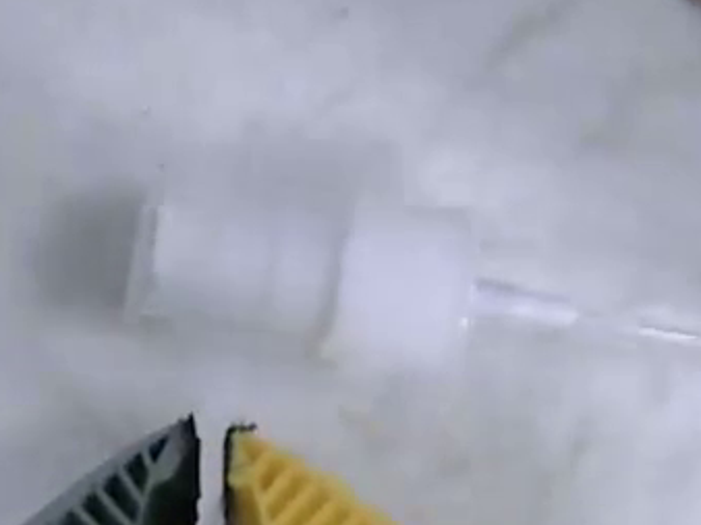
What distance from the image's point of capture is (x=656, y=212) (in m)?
0.152

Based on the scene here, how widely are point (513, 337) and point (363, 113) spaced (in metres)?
0.041

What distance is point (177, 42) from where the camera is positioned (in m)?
0.130

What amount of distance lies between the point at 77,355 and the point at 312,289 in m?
0.035

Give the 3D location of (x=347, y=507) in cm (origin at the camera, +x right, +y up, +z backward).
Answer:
(0.0, -2.8, -10.7)

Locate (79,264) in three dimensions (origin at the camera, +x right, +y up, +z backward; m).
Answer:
(-0.038, 0.000, -0.128)

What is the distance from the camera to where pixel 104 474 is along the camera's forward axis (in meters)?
0.110

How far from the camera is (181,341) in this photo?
133mm

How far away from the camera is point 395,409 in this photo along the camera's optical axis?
0.143m

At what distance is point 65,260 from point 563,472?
8.4 cm

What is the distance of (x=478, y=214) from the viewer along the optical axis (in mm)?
144

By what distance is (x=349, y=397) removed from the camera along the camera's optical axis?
14.0 centimetres

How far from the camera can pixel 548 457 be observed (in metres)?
0.150

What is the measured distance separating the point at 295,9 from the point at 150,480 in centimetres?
6.8

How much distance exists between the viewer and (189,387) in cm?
13.4

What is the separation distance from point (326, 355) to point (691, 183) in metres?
0.064

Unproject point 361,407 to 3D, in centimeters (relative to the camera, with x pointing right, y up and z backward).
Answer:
(0.2, -2.2, -14.1)
